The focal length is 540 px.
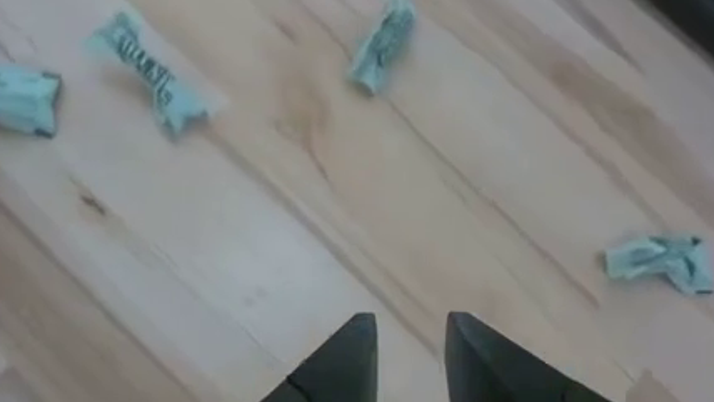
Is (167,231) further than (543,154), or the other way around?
(543,154)

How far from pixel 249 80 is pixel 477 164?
0.112 meters

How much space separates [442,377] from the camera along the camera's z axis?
21.6cm

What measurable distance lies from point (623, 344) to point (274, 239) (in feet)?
0.531

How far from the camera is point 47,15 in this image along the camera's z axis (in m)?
0.243

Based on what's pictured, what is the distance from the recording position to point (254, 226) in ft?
0.739

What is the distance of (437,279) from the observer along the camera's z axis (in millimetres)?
232

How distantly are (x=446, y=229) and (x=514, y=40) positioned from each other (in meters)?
0.117

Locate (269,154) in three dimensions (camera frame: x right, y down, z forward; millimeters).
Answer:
(-38, -20, 239)

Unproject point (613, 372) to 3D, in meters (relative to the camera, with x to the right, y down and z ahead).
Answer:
(0.113, 0.076, 0.231)

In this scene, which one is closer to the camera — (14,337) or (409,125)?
(14,337)

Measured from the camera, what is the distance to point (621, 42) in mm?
305

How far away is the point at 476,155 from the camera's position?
0.851ft

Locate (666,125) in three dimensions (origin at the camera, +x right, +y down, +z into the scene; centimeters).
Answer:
(16.6, -4.0, 29.0)

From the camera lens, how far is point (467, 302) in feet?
0.757

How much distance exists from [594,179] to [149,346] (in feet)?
0.712

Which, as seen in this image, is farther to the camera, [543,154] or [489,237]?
[543,154]

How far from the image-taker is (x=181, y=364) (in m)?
0.199

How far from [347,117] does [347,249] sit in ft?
0.208

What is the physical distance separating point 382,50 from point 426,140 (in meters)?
0.047

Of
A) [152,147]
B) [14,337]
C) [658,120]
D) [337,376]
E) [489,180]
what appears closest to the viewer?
[337,376]

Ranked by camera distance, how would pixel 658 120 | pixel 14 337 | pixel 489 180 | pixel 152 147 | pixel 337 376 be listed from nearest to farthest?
pixel 337 376, pixel 14 337, pixel 152 147, pixel 489 180, pixel 658 120

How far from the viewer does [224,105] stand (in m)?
0.243
